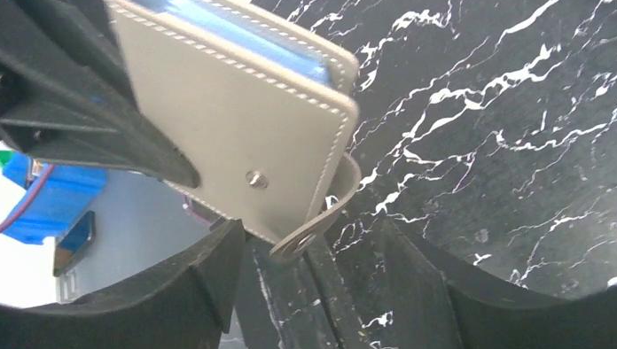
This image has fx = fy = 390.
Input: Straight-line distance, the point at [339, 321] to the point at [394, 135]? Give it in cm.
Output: It comes to 19.9 centimetres.
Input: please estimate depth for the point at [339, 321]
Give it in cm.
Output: I'd say 39.1 centimetres.
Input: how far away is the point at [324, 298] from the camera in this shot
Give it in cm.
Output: About 40.8 centimetres from the camera.
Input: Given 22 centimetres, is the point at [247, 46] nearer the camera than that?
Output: yes
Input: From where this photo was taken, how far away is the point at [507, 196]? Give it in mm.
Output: I'd estimate 320 millimetres.
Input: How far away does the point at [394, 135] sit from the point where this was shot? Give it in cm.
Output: 39.8 centimetres.
